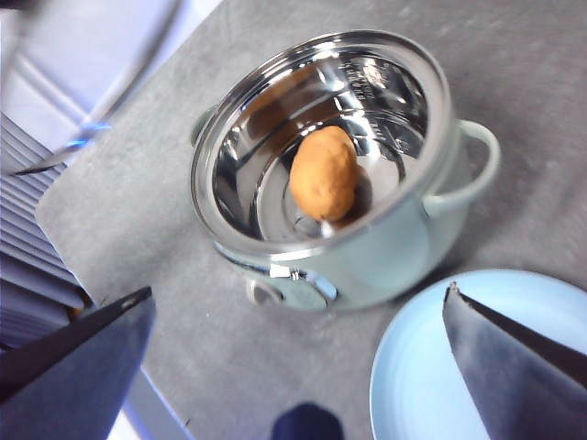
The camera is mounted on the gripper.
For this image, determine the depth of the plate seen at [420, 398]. Approximately 33.6 cm.
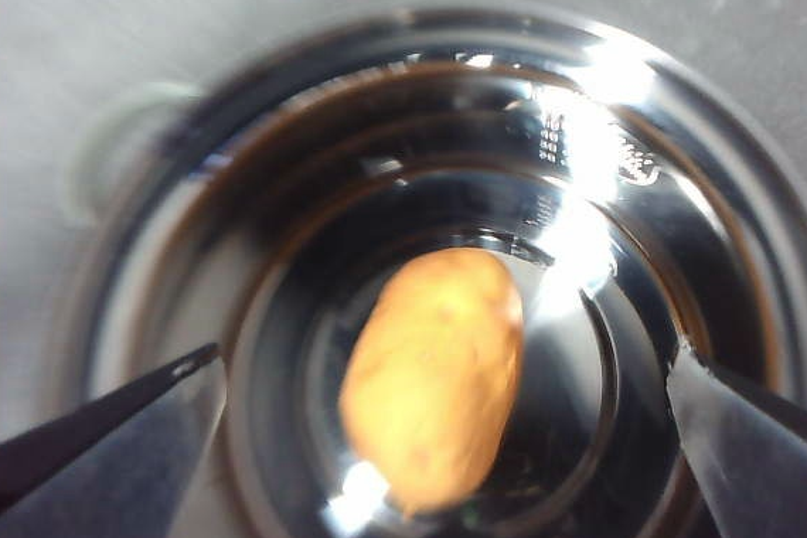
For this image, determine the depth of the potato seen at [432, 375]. Approximately 20.2 cm.
